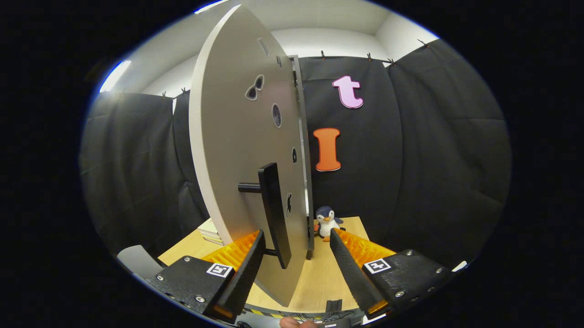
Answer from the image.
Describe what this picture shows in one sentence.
A fisheye view shows a two-fingered gripper in front of an open pale door with a black handle, with a toy penguin on a wooden table and black curtains with colourful letters behind.
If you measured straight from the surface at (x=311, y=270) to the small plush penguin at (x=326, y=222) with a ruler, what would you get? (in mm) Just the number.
284
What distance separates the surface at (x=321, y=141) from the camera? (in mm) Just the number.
915
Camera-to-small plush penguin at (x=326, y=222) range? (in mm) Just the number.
678
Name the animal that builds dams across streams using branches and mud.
The beaver
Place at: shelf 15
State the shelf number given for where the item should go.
Shelf 15
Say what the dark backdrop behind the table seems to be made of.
It seems to be made of black fabric.
